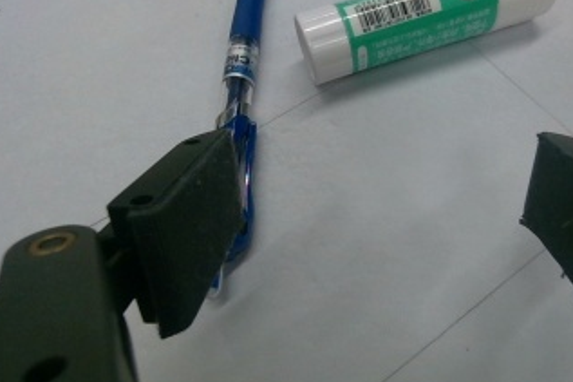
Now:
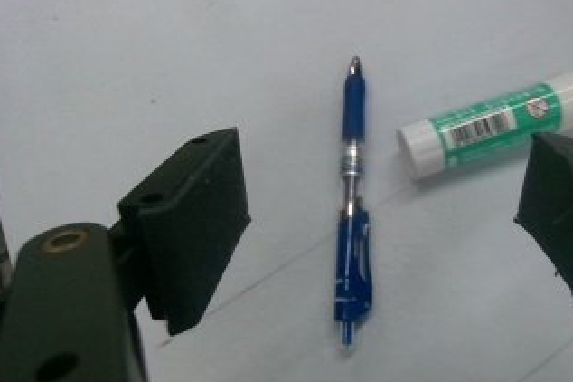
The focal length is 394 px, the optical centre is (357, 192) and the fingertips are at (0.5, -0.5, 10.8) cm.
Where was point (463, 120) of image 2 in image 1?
[375, 2]
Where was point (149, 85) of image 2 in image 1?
out of view
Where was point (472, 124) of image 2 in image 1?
[387, 7]
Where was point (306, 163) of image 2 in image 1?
[186, 75]
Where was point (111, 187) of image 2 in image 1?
out of view
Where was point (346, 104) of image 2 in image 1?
[238, 2]
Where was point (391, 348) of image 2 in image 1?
[276, 293]
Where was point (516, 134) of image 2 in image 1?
[442, 21]
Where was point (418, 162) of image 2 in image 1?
[316, 53]
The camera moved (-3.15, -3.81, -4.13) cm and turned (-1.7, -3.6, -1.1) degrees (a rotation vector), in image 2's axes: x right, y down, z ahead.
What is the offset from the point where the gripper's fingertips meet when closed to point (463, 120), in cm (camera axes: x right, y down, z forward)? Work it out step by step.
Same point in image 1: (375, 2)
Lens distortion: small
With the camera's turn undone = (375, 2) rotated by (1.7, 3.6, 1.1) degrees = (404, -13)
Disparity in y = -13 - 120 = -133 px
Pixels from centre = -13 - 192 = -205 px
Depth = (focal length * move down - pixels from centre * move ahead) / disparity = (394 * (-3.81) - (-205) * (-4.13)) / (-133) = (-1501.14 - 846.65) / (-133) = -2347.79 / (-133) = 17.7 cm
Right of the camera = (x - centre x) * depth / focal length = (463 - 357) * 17.7 / 394 = 4.8 cm
Down from the camera = (y - centre y) * depth / focal length = (120 - 192) * 17.7 / 394 = -3.2 cm
From the fingertips = (right, down, depth) - fingertips = (4.8, -3.2, 17.7) - (0.5, -0.5, 10.8) = (4.3, -2.7, 6.9) cm
Between the fingers? no
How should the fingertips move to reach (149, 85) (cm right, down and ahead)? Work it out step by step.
Same point in image 1: out of view, so can't triangulate
Depth by eye ~ 22.9 cm
Right of the camera ~ -12.3 cm
Down from the camera ~ -6.2 cm
From the fingertips = (right, down, depth) - fingertips = (-12.3, -6.2, 22.9) - (0.5, -0.5, 10.8) = (-12.8, -5.7, 12.1) cm
Between the fingers? no
